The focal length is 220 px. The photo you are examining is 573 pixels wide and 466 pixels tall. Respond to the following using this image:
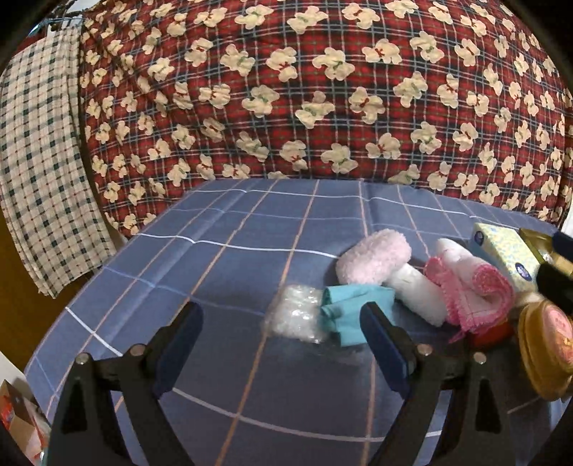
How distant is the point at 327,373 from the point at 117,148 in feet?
2.513

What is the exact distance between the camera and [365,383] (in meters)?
0.128

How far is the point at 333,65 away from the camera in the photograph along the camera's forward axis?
0.293m

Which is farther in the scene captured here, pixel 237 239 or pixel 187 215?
pixel 187 215

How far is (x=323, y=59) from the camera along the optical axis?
0.955ft

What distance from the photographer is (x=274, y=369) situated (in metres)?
0.145

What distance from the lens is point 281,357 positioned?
0.153 meters

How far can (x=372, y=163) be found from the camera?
0.411 metres

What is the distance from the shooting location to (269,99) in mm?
365

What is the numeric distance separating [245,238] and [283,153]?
0.249m

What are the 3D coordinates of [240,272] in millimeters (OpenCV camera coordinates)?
(-44, 30, 236)

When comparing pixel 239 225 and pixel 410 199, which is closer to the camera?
pixel 239 225

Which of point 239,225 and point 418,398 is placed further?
point 239,225

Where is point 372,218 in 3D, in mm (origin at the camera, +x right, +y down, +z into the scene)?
(144, -42, 318)

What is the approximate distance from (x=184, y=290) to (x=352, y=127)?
0.403 meters

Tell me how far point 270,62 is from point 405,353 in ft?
1.536

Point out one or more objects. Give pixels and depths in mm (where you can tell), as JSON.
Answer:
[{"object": "pink-edged white cloth", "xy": [473, 291]}, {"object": "fluffy pink roll", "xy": [374, 257], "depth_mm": 170}, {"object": "teal cloth", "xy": [355, 308]}, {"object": "blue checked cloth", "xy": [229, 257], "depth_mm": 258}, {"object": "red bear-print quilt", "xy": [304, 89], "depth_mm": 339}, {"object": "clear crinkled plastic bag", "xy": [295, 315]}]

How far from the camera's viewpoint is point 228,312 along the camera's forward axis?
0.626ft
